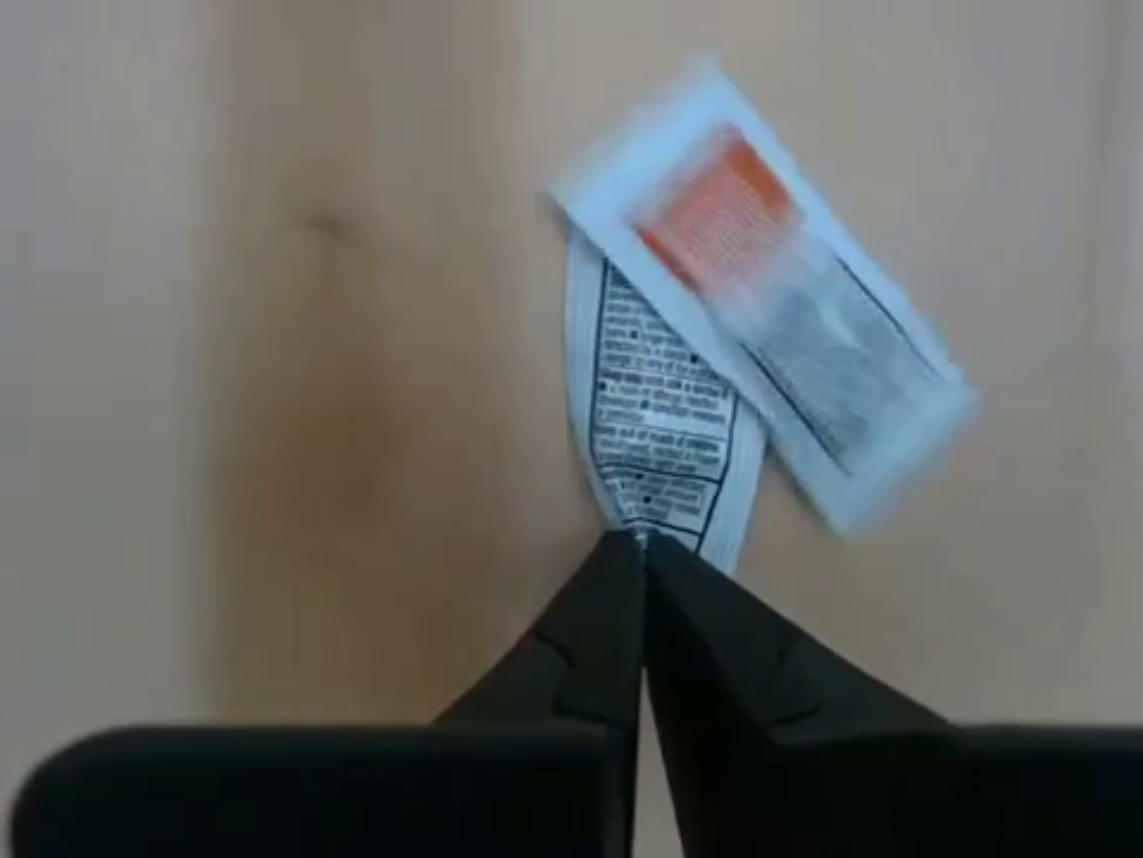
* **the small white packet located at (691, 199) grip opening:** 1 inch
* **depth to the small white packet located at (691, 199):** 4 inches
